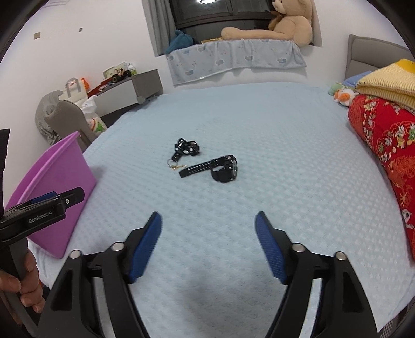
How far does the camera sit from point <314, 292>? 15 centimetres
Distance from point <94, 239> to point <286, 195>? 44 centimetres
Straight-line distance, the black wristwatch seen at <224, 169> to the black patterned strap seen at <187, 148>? 16 centimetres
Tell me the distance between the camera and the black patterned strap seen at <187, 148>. 44 centimetres
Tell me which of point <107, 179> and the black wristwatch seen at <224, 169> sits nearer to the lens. the black wristwatch seen at <224, 169>
